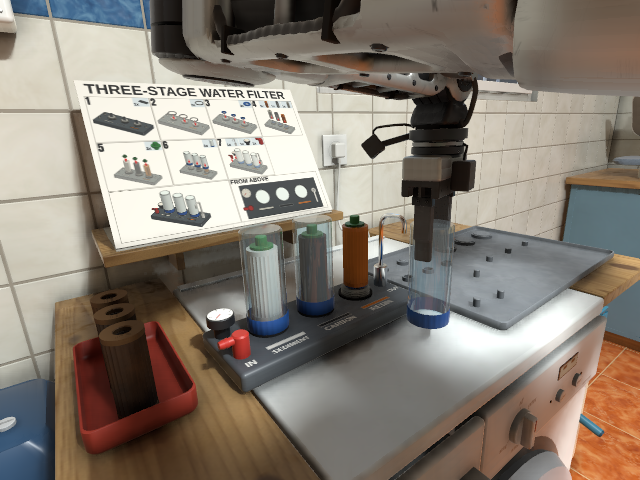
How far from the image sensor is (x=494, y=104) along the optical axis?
1419 millimetres

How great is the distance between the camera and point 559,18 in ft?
0.207

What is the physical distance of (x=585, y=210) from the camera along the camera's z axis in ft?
6.220

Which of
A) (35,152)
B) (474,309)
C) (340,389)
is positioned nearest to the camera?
(340,389)

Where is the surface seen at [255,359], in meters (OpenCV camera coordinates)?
(-0.079, 0.147, 0.444)

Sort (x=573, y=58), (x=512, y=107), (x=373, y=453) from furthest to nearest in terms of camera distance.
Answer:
(x=512, y=107), (x=373, y=453), (x=573, y=58)

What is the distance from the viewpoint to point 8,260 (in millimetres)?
649

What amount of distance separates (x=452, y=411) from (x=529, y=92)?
5.362 ft

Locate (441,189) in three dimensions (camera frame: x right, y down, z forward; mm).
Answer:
(141, -58, 418)

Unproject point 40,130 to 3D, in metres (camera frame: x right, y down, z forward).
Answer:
(-0.494, -0.194, 0.638)

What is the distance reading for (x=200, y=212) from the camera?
63.9 centimetres

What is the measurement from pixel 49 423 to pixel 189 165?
0.471m

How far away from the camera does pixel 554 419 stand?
24.18 inches

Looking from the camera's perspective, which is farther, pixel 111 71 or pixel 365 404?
pixel 111 71

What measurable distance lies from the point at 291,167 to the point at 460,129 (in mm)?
414

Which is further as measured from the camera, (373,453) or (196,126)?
(196,126)

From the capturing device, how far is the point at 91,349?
19.92 inches

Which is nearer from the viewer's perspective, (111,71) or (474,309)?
(474,309)

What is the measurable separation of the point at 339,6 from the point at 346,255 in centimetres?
48.5

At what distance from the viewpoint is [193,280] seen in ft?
2.809

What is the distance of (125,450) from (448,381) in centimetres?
35.9

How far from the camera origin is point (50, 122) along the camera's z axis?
2.110 ft

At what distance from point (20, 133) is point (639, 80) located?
2.679 ft
